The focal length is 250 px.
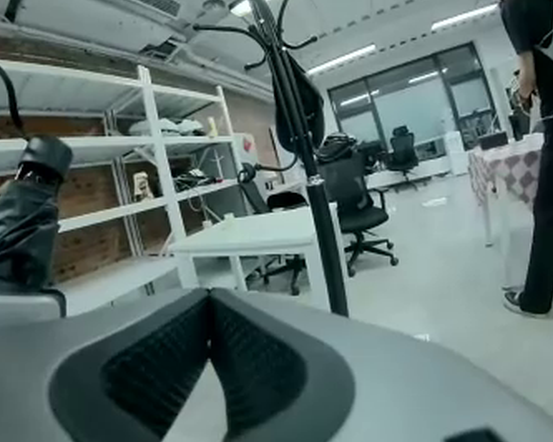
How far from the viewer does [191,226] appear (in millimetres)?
2587

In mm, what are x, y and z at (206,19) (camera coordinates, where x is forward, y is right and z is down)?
(2068, -660, -2152)

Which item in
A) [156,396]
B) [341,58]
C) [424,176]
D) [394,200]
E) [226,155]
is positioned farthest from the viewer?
[424,176]

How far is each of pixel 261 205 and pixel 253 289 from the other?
0.771 m

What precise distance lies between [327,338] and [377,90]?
6.122 meters

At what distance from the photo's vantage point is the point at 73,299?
1103 millimetres

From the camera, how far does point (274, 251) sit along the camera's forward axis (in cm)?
108.7

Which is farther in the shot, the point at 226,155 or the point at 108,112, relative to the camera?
the point at 226,155

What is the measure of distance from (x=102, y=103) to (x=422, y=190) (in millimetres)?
5000

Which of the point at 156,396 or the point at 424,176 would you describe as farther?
the point at 424,176

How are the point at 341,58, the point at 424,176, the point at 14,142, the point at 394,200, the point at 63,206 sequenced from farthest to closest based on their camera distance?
the point at 424,176, the point at 394,200, the point at 341,58, the point at 63,206, the point at 14,142

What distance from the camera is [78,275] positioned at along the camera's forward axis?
1.527 metres

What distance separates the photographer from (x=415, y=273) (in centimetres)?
199.6

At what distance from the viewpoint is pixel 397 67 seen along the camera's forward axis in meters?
4.713

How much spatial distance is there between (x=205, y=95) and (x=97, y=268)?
5.883 feet

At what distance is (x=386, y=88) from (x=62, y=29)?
18.951ft

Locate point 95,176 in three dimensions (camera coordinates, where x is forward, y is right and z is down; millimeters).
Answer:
(1651, -1438, -308)

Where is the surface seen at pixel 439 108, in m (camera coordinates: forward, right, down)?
(4.623, 3.467, -2.110)

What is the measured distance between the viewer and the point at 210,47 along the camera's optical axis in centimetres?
277.7

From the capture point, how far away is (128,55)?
184.1 centimetres

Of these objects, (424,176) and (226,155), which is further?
(424,176)

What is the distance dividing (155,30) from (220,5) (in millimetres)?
678

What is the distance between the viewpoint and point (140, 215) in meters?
2.018
